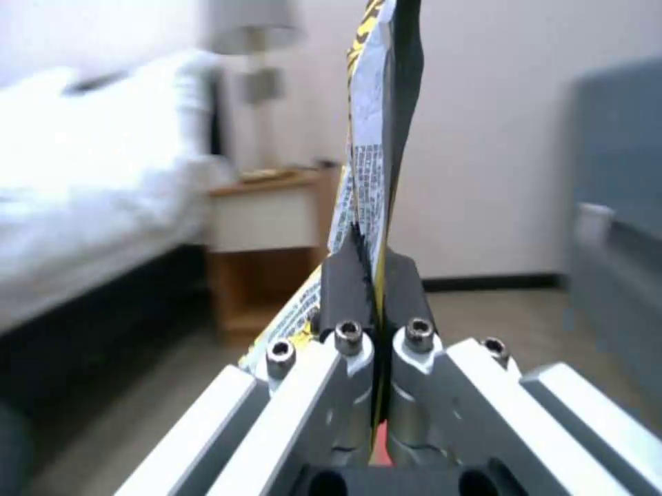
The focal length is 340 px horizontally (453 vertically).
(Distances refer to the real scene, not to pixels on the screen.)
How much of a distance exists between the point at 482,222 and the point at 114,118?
1469mm

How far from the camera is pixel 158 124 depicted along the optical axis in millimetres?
1243

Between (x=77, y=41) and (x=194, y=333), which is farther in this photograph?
(x=77, y=41)

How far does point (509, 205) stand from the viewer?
1.285m

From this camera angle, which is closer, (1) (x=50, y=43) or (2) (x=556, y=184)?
(2) (x=556, y=184)

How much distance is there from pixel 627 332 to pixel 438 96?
32.19 inches

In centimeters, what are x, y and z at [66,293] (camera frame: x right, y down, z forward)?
(-57.5, 7.3, 72.2)

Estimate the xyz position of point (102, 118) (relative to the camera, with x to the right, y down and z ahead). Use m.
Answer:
(-0.918, -0.387, 1.332)

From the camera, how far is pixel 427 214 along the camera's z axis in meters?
1.366

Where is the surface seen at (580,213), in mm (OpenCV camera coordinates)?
(790, -83, 1065)

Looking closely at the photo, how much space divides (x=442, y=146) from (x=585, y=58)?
499 millimetres

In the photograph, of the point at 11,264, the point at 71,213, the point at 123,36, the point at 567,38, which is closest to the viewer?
the point at 11,264

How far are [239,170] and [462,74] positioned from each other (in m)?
0.976

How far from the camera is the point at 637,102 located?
39.72 inches

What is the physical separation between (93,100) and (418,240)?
1462 millimetres

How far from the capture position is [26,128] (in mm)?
1432

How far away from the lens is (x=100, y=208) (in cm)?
80.5

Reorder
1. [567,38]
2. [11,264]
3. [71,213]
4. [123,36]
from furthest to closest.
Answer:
1. [123,36]
2. [567,38]
3. [71,213]
4. [11,264]

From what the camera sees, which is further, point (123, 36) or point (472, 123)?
point (123, 36)

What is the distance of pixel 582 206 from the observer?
1070mm

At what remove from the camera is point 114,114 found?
1.308 metres

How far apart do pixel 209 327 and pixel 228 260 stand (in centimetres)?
28.2

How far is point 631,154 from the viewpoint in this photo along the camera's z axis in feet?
3.371
